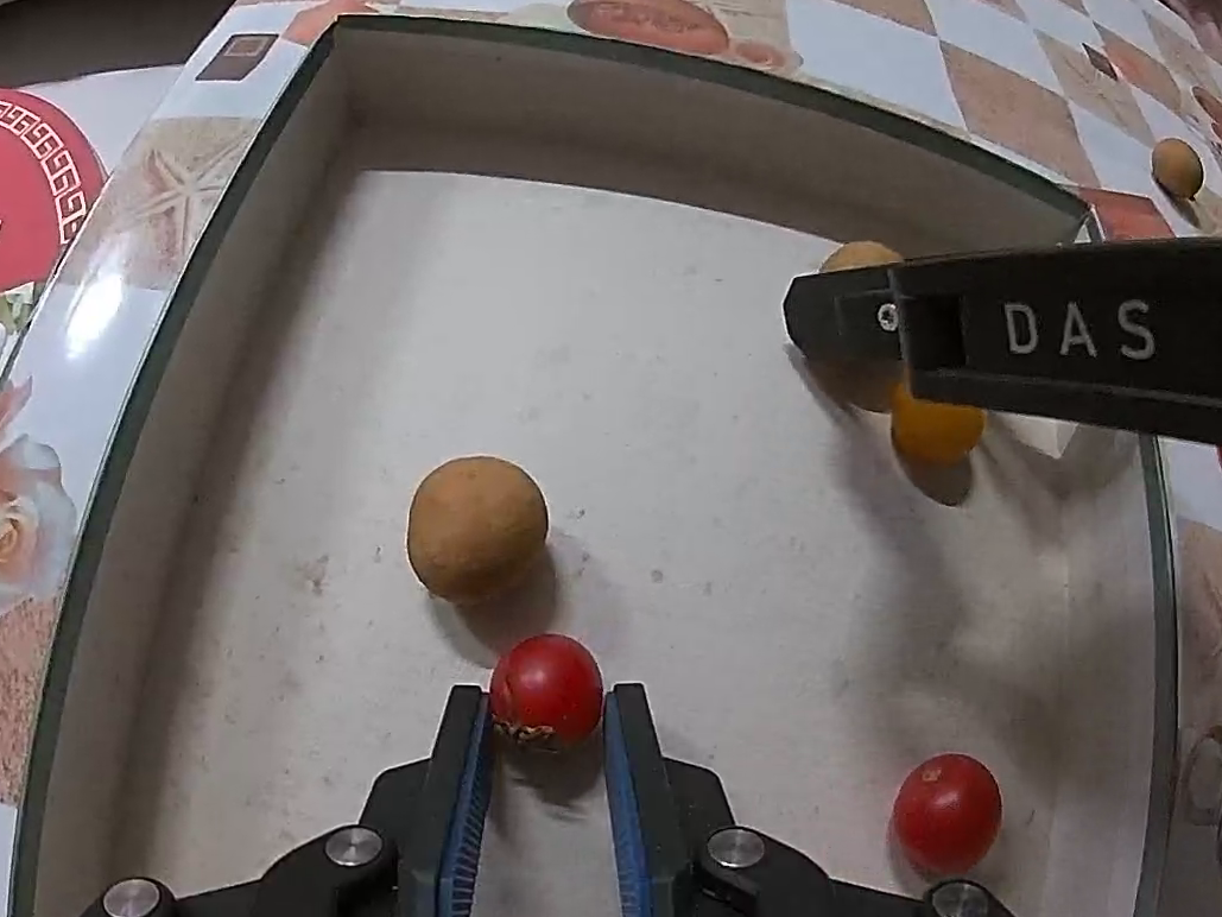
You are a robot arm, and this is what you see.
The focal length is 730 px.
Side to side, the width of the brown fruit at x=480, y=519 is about 0.023 m.
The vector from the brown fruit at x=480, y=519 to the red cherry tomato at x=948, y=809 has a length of 0.098 m.
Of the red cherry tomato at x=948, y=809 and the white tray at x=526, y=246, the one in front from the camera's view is the red cherry tomato.
